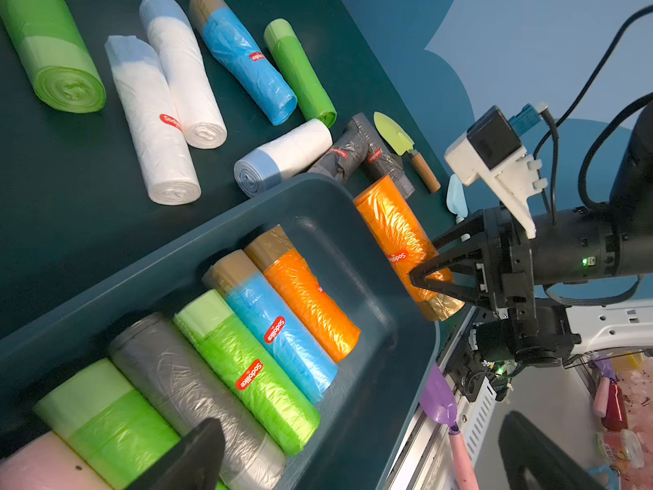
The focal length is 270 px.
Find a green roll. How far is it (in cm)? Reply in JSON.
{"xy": [208, 322], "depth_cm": 21.7}
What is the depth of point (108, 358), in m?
0.191
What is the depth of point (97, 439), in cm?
16.8
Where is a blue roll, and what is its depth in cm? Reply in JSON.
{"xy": [227, 38], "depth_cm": 31.8}
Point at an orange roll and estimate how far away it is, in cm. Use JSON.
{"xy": [271, 250], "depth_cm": 26.8}
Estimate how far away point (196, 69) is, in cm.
28.4
